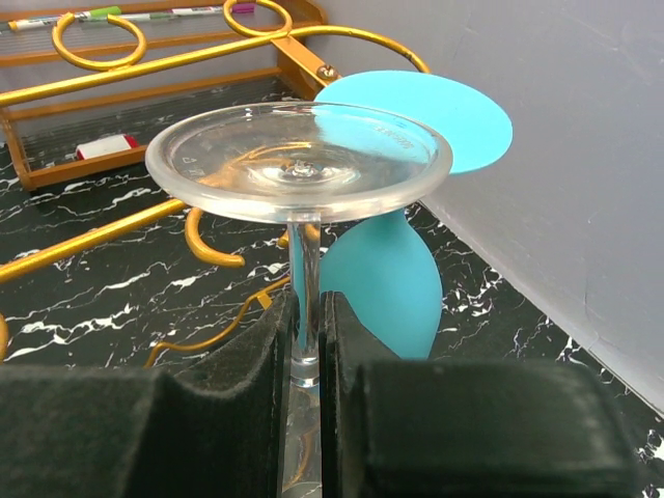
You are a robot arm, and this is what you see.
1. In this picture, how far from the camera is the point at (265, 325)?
105 mm
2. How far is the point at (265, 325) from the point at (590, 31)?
450 mm
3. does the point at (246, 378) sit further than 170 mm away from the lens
no
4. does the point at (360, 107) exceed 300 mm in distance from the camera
no
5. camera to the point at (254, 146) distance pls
119 mm
